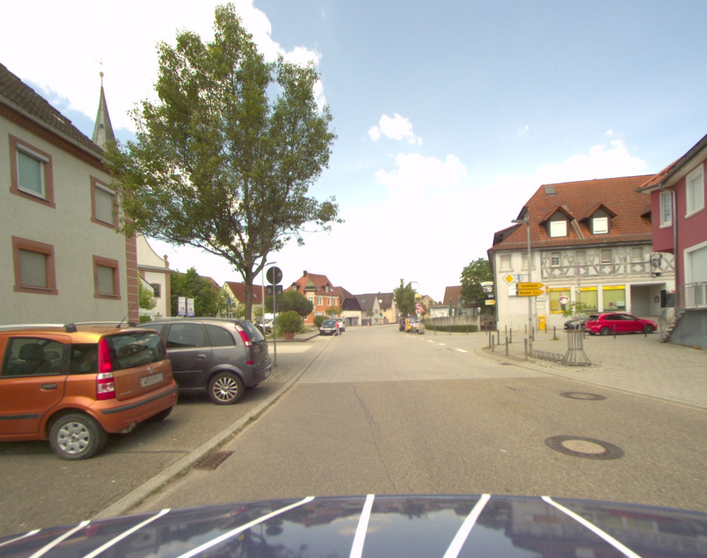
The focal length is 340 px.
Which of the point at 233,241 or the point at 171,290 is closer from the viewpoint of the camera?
the point at 233,241

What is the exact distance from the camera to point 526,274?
97.1 feet

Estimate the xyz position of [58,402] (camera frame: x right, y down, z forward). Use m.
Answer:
(-3.22, 1.36, 3.78)

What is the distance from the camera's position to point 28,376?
420 centimetres

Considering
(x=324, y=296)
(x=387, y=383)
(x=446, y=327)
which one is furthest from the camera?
(x=324, y=296)

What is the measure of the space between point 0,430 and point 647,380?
11.4 meters

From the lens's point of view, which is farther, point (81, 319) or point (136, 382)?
point (81, 319)

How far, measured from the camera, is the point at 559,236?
98.9ft

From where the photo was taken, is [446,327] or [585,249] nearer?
[585,249]

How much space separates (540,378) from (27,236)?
566 inches

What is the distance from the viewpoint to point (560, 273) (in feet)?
95.4

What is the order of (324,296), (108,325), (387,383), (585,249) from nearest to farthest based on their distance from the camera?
1. (387,383)
2. (108,325)
3. (585,249)
4. (324,296)

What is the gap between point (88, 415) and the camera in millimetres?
3795

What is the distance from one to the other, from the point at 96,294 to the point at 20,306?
2628 mm

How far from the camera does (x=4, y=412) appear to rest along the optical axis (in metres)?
3.76

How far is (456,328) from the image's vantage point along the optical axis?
1315 inches

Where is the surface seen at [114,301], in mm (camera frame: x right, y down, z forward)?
(-8595, 900, 12839)

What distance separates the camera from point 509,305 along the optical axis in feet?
97.3

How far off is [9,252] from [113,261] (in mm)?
3633

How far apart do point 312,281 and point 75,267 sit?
220 ft

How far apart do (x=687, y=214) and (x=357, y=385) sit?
16965 mm

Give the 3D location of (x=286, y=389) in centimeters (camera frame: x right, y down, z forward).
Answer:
(-161, 270, 811)

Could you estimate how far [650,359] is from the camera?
34.2ft
